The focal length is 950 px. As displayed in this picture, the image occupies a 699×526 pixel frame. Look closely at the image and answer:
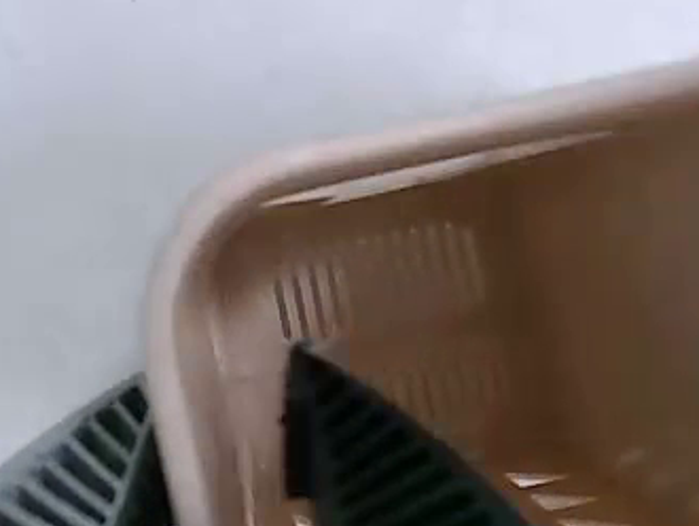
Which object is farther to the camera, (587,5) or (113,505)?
(587,5)

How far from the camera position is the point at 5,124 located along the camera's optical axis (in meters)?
0.27

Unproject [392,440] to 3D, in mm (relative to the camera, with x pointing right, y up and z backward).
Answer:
(5, -21, -118)

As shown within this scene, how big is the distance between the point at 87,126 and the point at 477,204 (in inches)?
4.40

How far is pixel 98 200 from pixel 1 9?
0.07 metres

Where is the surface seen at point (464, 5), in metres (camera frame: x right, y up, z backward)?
(0.033, 0.075, -0.279)

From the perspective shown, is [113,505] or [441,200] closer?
[113,505]

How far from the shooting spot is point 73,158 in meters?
0.27

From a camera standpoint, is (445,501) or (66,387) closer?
(445,501)

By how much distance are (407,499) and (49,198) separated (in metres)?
0.19

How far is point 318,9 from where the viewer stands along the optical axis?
0.28 m

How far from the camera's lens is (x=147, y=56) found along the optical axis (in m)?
0.27

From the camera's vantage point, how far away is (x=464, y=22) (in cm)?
27.8

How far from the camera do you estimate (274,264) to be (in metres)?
0.25

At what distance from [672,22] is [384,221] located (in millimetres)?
109

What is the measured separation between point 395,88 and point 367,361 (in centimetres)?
8.2

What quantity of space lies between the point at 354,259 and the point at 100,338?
0.244 feet

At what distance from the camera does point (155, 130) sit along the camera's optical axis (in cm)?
26.8

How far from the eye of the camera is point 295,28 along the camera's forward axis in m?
0.28

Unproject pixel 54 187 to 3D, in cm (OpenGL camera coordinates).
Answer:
(-8.4, 2.1, -26.4)

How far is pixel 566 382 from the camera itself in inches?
9.50
